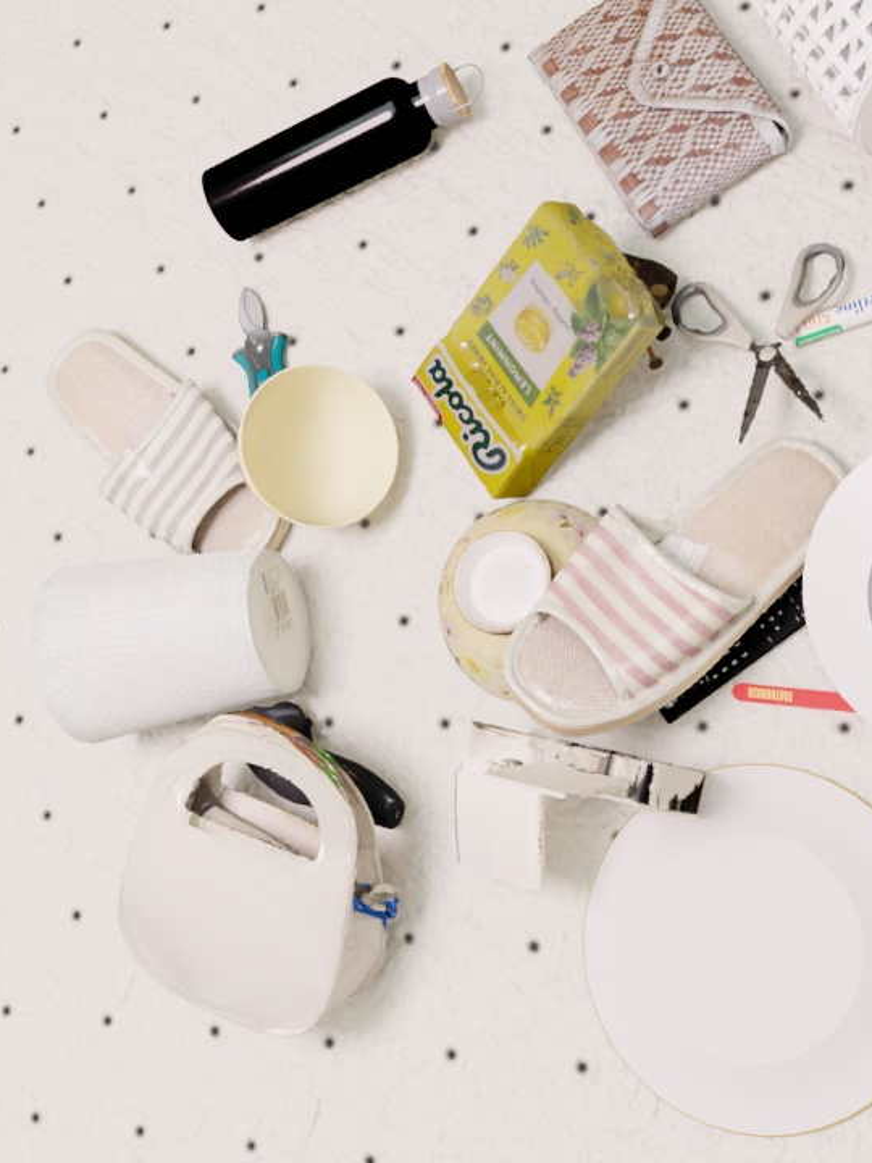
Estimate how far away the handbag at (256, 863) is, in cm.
101.8
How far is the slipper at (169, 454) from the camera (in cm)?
115.8
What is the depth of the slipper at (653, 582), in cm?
94.5
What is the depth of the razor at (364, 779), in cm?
105.2
